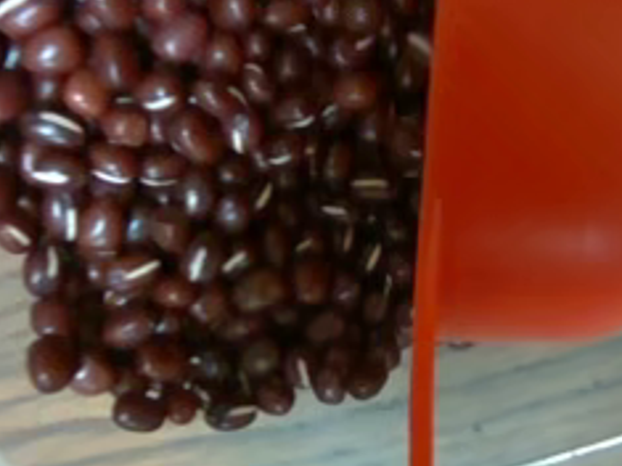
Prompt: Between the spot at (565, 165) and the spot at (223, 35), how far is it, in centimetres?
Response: Roughly 5.2 centimeters.

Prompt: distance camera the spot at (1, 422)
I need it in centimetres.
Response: The camera is 18.6 centimeters from the spot at (1, 422).

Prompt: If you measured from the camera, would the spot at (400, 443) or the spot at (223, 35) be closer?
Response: The spot at (223, 35).

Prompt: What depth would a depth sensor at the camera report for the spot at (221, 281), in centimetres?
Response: I'd estimate 13.2 centimeters.

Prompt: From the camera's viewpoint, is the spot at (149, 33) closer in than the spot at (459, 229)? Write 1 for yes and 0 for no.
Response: 0

